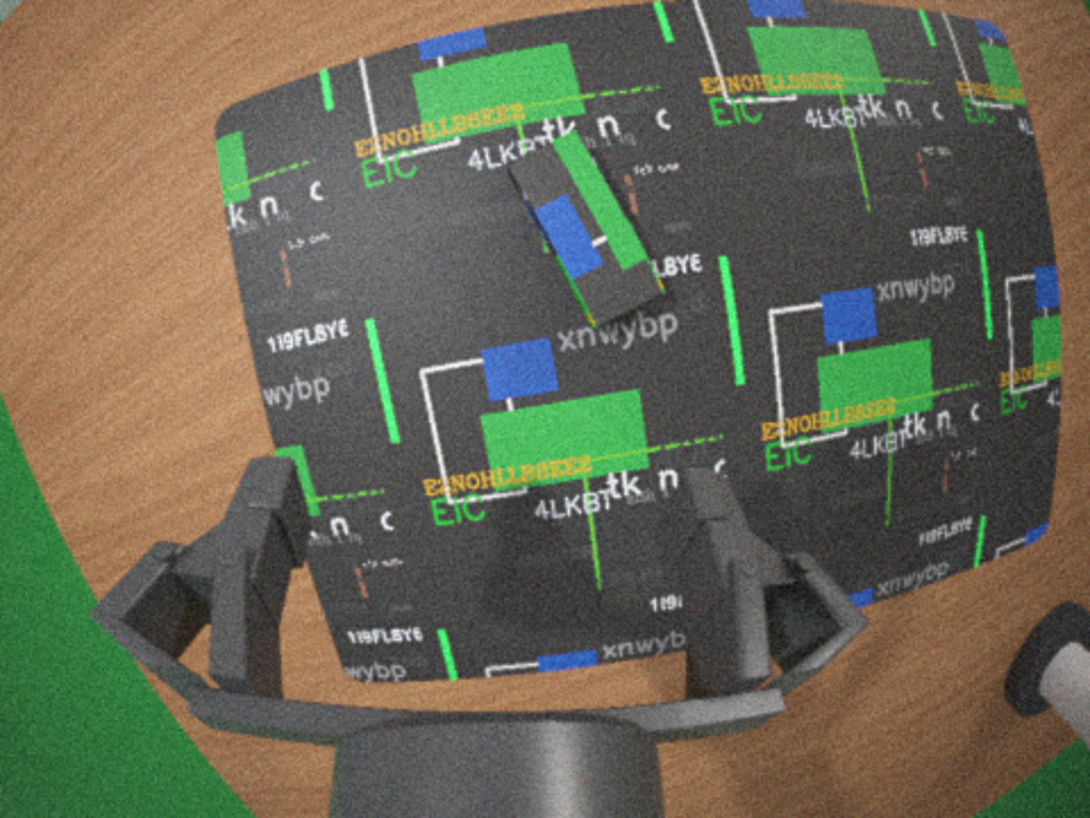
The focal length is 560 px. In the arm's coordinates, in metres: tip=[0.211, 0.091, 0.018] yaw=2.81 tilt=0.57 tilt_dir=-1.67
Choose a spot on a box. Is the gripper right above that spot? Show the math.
Box: at (584, 228)
Spot straight below the gripper: (513, 409)
Error right in the image ≈ 0.025 m
Error up in the image ≈ 0.076 m
Image right, in the arm's axes = (cos(yaw), sin(yaw)) = (cos(2.81), sin(2.81)) = (-0.946, 0.326)
Image up, in the arm's axes = (-sin(yaw), cos(yaw)) = (-0.326, -0.946)
Move = error right × image right + error up × image up = 0.025 × (-0.946, 0.326) + 0.076 × (-0.326, -0.946) = (-0.048, -0.064) m
Target = tip + move = (0.211, 0.091) + (-0.048, -0.064) = (0.163, 0.027) m
Distance to move = √((-0.048)² + (-0.064)²) = 0.080 m
Lined up (within 0.02 m)? 0.080 ≥ 0.02, so no
